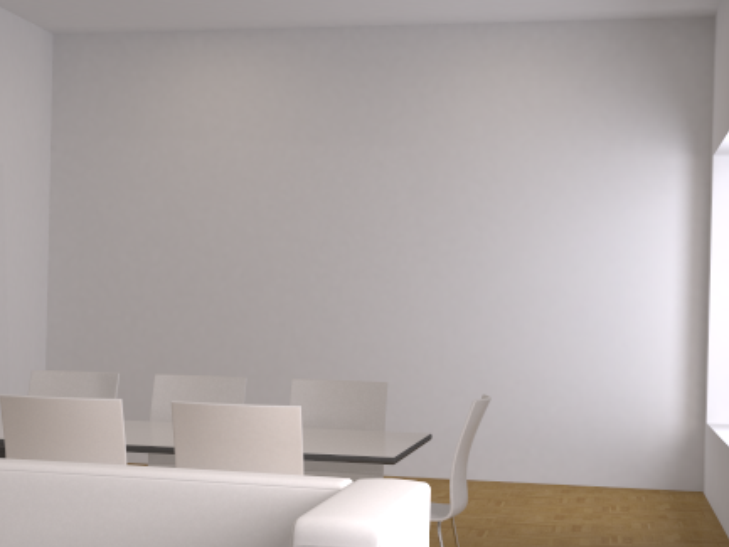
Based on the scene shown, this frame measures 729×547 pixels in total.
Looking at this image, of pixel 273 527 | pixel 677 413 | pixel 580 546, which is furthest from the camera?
pixel 677 413

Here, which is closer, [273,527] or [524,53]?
[273,527]

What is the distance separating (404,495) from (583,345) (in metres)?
8.23

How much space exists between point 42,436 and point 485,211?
21.7 feet

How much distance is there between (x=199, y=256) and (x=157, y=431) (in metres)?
5.59

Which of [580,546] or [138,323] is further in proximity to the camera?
[138,323]

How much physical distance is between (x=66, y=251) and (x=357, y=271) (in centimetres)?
242

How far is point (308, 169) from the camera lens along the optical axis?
11799 mm

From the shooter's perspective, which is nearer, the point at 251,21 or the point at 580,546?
the point at 580,546

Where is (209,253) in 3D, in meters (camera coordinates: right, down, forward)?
(-1.24, -0.16, 11.90)

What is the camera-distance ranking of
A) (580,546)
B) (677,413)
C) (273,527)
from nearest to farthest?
(273,527)
(580,546)
(677,413)

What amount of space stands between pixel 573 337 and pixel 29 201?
172 inches

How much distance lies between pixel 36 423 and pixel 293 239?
6507 mm

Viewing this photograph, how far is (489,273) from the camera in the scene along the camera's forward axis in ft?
37.9

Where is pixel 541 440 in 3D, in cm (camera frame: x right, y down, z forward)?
(133, 127, 1146)

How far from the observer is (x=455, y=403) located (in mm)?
11562

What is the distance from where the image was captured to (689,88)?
11368mm

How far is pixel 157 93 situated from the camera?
473 inches

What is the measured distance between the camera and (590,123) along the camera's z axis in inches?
452

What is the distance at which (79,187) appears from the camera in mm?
12094

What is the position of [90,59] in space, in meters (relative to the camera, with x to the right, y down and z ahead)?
(-2.24, -1.75, 12.11)

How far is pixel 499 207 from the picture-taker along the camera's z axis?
37.9 ft

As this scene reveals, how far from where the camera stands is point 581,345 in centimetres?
1143
